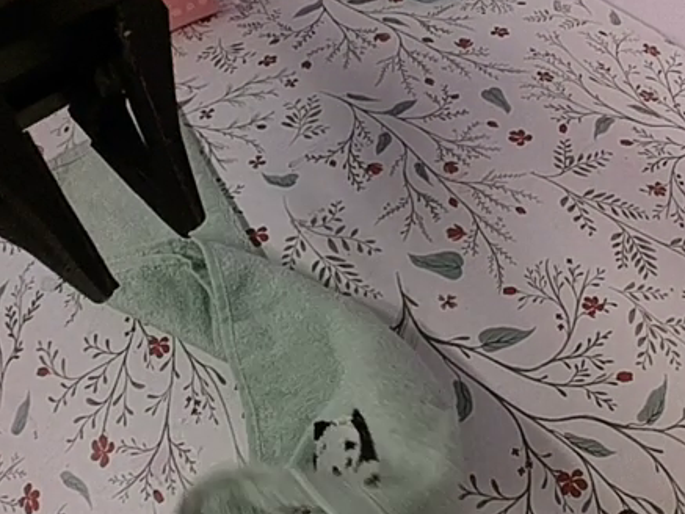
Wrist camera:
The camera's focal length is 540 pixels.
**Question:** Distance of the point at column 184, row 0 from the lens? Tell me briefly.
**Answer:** Looks like 49.4 centimeters.

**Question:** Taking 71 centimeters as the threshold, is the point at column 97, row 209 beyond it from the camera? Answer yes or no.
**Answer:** no

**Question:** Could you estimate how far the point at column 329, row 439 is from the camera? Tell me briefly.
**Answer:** 24.7 centimeters from the camera.

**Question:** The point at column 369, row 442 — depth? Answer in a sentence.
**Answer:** The depth is 22.9 centimeters.

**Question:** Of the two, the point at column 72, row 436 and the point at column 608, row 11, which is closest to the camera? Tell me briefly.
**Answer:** Should be the point at column 72, row 436.

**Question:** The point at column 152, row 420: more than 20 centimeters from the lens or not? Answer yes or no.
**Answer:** yes

